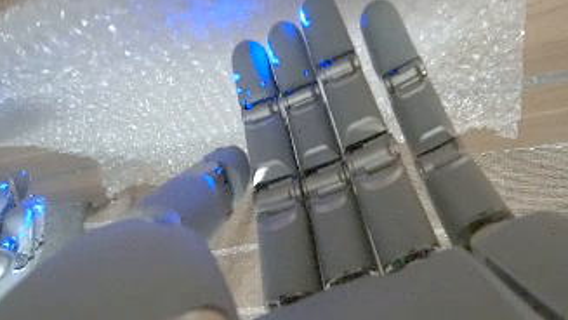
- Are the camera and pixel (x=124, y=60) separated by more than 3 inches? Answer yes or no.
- Yes.
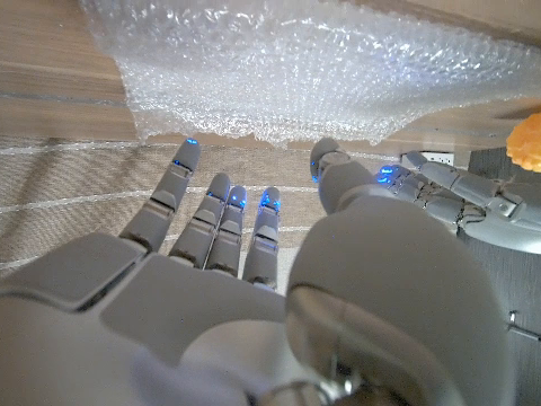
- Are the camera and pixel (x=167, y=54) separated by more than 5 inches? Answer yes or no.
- Yes.
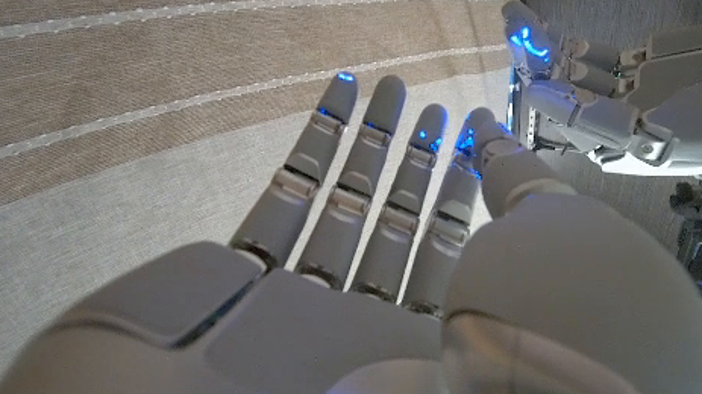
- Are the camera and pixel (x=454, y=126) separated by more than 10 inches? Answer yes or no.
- Yes.
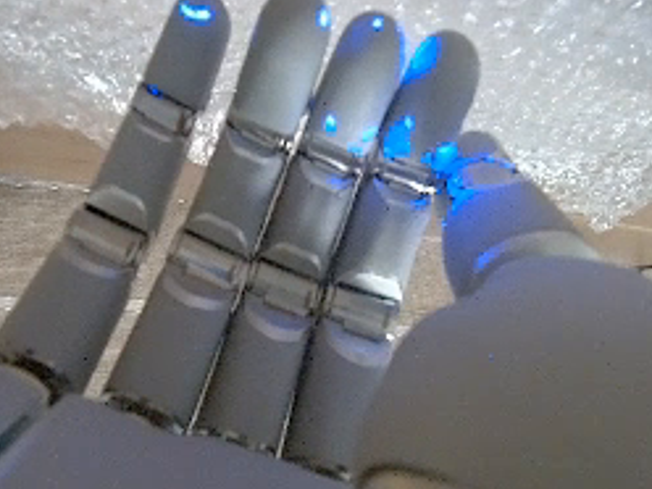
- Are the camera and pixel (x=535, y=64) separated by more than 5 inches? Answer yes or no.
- Yes.
